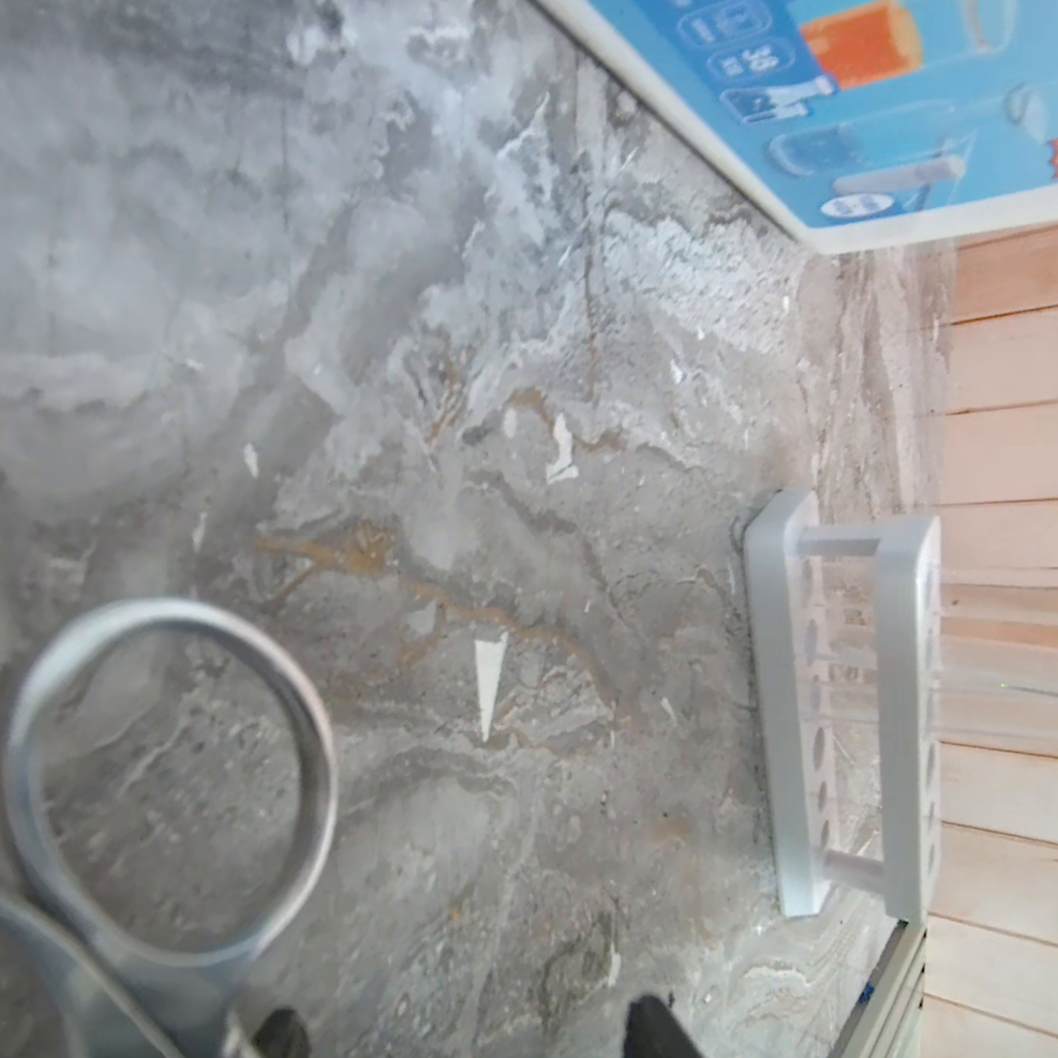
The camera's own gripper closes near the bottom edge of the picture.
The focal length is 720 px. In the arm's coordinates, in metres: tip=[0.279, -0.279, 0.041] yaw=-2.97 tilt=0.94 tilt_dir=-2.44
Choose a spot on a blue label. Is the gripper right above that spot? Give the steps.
Blue label: at (938, 91)
Where the gripper would land: (319, 974)
Offset right in the image: about 0.094 m
Offset up in the image: about 0.143 m
Image right, in the arm's axes = (cos(yaw), sin(yaw)) = (cos(-2.97), sin(-2.97)) = (-0.985, -0.171)
Image up, in the arm's axes = (-sin(yaw), cos(yaw)) = (0.171, -0.985)
Move = offset right * image right + offset up * image up = 0.094 * (-0.985, -0.171) + 0.143 * (0.171, -0.985) = (-0.068, -0.157) m
Target = tip + move = (0.279, -0.279) + (-0.068, -0.157) = (0.211, -0.436) m
Length of the move = sqrt((-0.068)^2 + (-0.157)^2) = 0.171 m
Lined up (within 0.02 m)? 0.171 >= 0.02, so no
